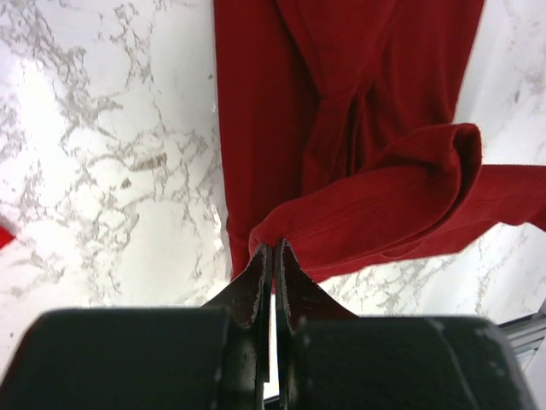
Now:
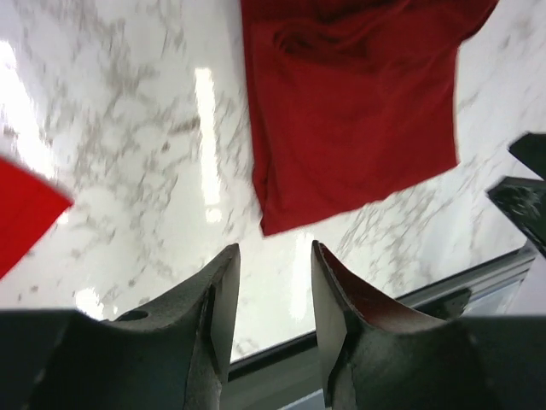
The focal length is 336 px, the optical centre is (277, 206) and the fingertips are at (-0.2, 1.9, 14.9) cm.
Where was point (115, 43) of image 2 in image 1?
[73, 72]
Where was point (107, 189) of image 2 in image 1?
[57, 224]
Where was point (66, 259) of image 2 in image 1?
[5, 297]
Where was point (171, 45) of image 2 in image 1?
[137, 78]
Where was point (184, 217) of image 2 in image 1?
[145, 259]
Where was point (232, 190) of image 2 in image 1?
[201, 234]
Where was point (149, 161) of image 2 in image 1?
[107, 198]
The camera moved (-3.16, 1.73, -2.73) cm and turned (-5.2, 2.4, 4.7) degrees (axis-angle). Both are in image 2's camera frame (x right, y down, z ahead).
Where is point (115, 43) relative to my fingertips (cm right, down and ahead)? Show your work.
In image 1: (73, 72)
Lens distortion: small
Corrected for the turn = (73, 72) rotated by (5.2, -2.4, -4.7) degrees = (32, 50)
Disparity in x = 32 - 115 = -83 px
Pixels from centre = 32 - 277 = -245 px
Depth = (focal length · move right - pixels from centre · move ahead) / disparity = (336 · (-3.16) - (-245) · (-2.73)) / (-83) = (-1061.76 - 668.85) / (-83) = -1730.61 / (-83) = 20.9 cm
Right of the camera ≈ -10.2 cm
Down from the camera ≈ -10.3 cm
Offset = (right, down, depth) - fingertips = (-10.2, -10.3, 20.9) - (-0.2, 1.9, 14.9) = (-10.0, -12.2, 6.0) cm
Between the fingers? no
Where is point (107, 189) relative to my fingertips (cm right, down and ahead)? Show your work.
In image 1: (57, 224)
Lens distortion: small
Corrected for the turn = (57, 224) rotated by (5.2, -2.4, -4.7) degrees = (38, 213)
Disparity in x = 38 - 107 = -69 px
Pixels from centre = 38 - 277 = -239 px
Depth = (focal length · move right - pixels from centre · move ahead) / disparity = (336 · (-3.16) - (-239) · (-2.73)) / (-69) = (-1061.76 - 652.47) / (-69) = -1714.23 / (-69) = 24.8 cm
Right of the camera ≈ -12.7 cm
Down from the camera ≈ -1.3 cm
Offset = (right, down, depth) - fingertips = (-12.7, -1.3, 24.8) - (-0.2, 1.9, 14.9) = (-12.5, -3.2, 9.9) cm
Between the fingers? no
